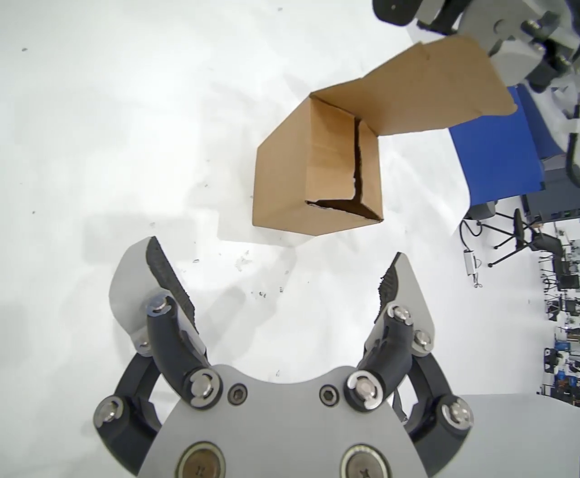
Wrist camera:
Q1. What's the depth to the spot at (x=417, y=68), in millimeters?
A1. about 113 mm

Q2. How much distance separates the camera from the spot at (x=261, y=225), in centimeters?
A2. about 19.9 cm

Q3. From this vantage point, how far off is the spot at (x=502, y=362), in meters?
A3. about 2.649 m

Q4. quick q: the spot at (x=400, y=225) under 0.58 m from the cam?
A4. yes

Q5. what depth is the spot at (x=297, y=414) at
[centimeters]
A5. about 5.5 cm

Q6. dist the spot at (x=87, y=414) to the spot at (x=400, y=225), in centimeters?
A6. about 40.4 cm

